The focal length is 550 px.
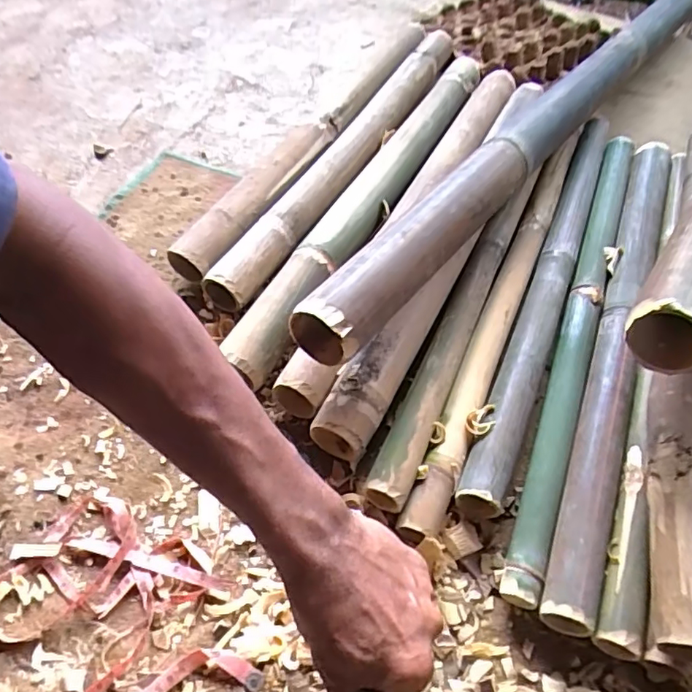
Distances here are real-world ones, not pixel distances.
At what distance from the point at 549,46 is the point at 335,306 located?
72.7 cm

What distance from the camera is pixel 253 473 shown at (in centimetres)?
31.7

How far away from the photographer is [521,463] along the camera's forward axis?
0.519 metres

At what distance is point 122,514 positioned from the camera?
48.0cm

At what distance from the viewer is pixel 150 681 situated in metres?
0.420

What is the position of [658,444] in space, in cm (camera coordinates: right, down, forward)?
(26.8, 8.4, 46.7)

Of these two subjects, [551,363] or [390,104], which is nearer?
[551,363]

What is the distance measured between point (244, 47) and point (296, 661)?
3.029ft

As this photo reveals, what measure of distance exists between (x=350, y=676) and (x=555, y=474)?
0.861 feet

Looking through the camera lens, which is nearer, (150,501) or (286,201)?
(150,501)

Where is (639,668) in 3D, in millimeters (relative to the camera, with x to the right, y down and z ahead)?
(231, 253, 429)

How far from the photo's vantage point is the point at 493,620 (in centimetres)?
45.1

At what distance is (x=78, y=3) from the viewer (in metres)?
1.022

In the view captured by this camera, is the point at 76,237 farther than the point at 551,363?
No

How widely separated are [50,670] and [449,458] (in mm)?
363

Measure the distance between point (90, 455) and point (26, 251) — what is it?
0.306m

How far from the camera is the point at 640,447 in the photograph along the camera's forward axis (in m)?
0.502

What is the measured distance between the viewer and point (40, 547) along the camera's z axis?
0.470 m

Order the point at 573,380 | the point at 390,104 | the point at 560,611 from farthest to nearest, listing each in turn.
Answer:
the point at 390,104
the point at 573,380
the point at 560,611

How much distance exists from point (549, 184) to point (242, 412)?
0.571 meters

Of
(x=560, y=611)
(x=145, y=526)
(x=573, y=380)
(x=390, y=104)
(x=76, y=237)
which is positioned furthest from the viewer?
(x=390, y=104)

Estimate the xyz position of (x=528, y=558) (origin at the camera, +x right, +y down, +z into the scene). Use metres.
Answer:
(0.150, 0.174, 0.447)

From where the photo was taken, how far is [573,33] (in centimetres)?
91.8
